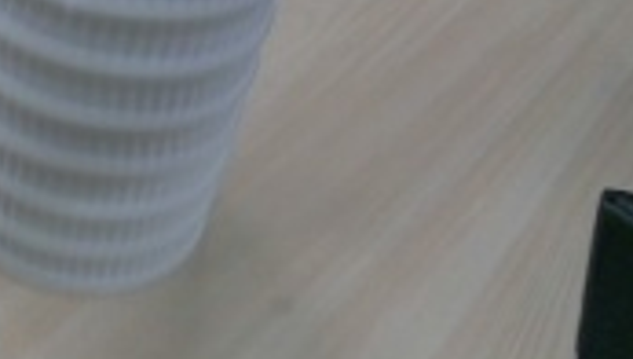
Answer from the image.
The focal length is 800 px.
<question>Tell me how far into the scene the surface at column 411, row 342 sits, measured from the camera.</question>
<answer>roughly 9.5in</answer>
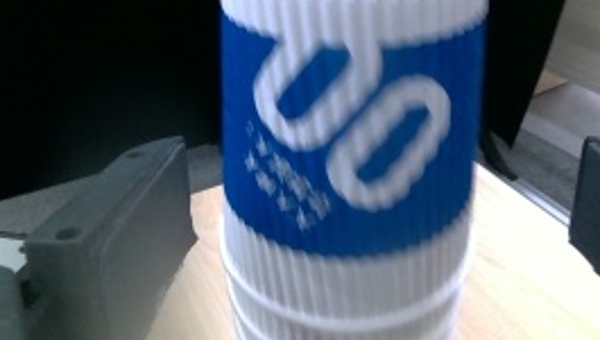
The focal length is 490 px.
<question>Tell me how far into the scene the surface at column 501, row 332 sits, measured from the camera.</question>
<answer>roughly 17.7in</answer>
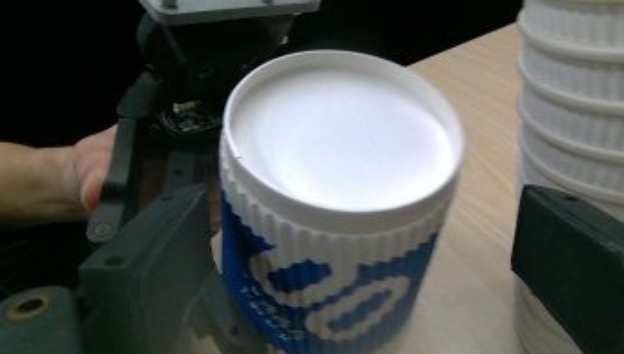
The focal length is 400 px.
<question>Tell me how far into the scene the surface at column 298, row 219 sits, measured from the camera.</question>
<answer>roughly 3.2in</answer>
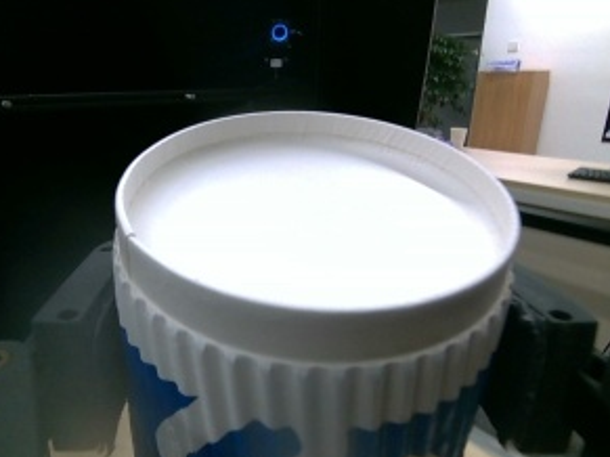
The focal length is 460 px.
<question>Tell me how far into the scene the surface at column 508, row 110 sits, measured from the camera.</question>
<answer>roughly 164.7in</answer>
